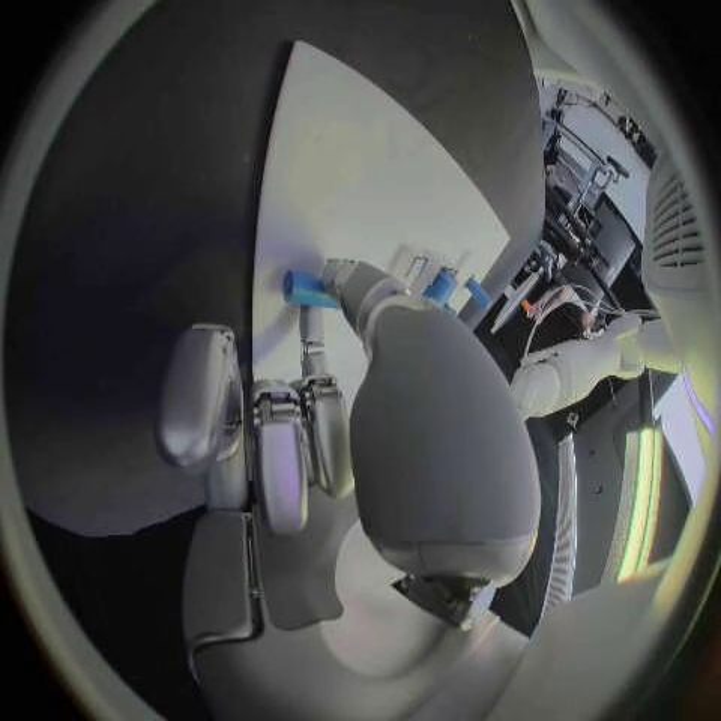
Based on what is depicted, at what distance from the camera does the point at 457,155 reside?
0.109 meters

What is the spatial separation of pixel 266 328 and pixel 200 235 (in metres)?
0.063

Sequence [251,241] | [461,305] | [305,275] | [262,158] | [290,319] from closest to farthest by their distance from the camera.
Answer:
[262,158] → [251,241] → [305,275] → [290,319] → [461,305]

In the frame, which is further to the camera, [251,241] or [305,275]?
[305,275]

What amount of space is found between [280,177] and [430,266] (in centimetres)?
13.2

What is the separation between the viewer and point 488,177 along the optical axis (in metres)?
0.142

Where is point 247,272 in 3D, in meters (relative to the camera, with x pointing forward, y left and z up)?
(0.093, 0.057, 0.036)

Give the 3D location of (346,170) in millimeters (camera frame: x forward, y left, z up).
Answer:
(83, 5, 74)

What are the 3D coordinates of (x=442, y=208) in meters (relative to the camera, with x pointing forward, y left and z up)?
(0.140, -0.070, 0.099)

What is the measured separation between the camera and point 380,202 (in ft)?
0.355

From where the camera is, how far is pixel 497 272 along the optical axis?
15.08 inches

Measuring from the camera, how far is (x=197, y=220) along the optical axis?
0.201 feet

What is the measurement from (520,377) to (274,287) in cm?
47.8

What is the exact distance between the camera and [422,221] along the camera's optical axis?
0.140 metres

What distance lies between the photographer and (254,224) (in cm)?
7.9

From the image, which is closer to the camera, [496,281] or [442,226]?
[442,226]

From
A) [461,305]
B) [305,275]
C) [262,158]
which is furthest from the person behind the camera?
[461,305]

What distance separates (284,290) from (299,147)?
0.060m

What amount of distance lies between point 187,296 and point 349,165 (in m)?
0.096

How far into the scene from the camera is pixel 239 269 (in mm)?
89

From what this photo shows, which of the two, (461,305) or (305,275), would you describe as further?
(461,305)

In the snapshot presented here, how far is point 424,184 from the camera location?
0.114 meters

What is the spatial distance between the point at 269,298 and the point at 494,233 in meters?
0.298
